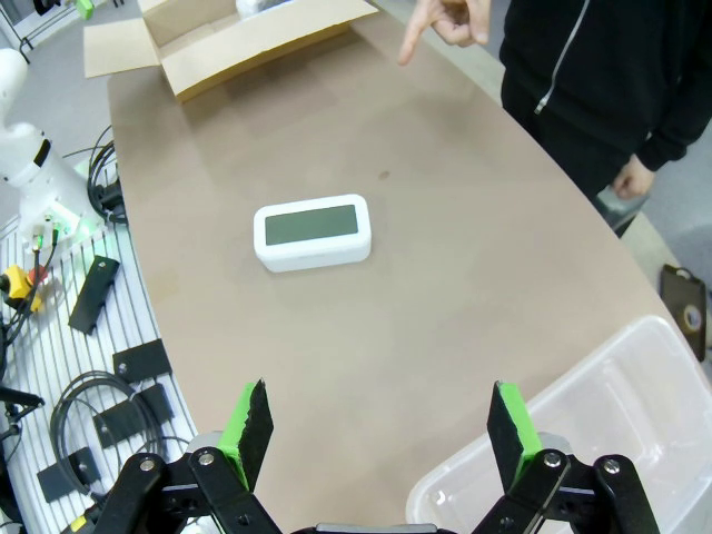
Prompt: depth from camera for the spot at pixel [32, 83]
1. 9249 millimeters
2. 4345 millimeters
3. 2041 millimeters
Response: 3.

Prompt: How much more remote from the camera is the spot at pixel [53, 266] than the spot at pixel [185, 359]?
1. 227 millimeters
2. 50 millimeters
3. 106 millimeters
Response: 1.

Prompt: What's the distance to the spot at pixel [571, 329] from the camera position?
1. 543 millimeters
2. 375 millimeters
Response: 2.

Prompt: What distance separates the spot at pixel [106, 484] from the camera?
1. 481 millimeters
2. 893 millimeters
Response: 1.

